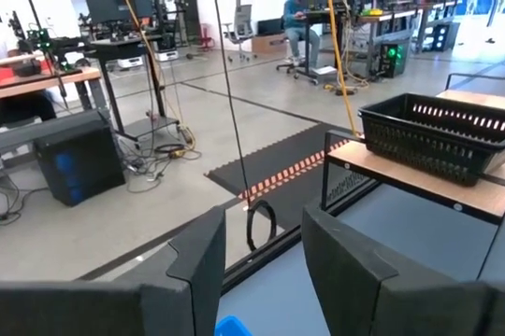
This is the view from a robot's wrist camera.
> In image terms, is the black basket at pixel (x=453, y=138) left of the end effector? (yes/no)
no
> how much further does the gripper need to advance to be level with the black basket at pixel (x=453, y=138)
Roughly is fine.
It's 7 inches.
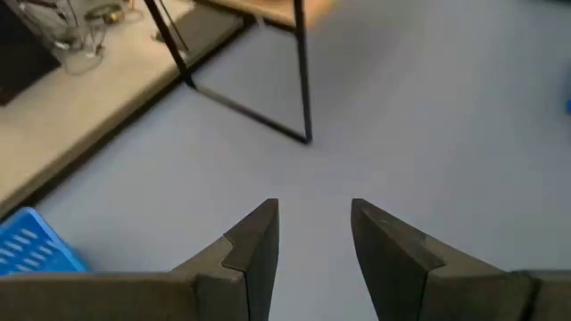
> In image terms, is the basket at pixel (x=34, y=251) left of the end effector? (yes/no)
yes
> how much further does the gripper need to advance to be level with the basket at pixel (x=34, y=251)
Roughly is fine.
It's 5 inches.
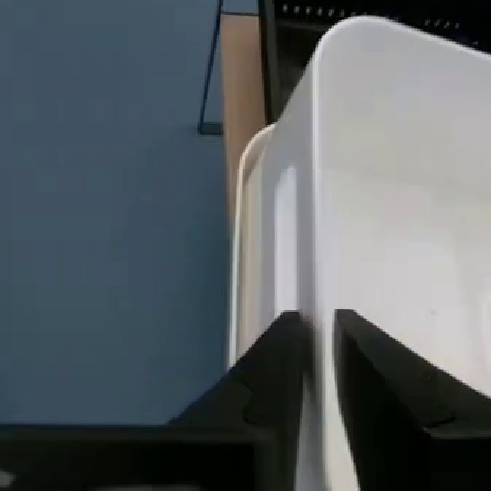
> In image terms, is the white basket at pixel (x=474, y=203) left of the end effector? (yes/no)
no
> how much further does the gripper need to advance to be level with the white basket
Roughly is fine.
It's 4 inches.
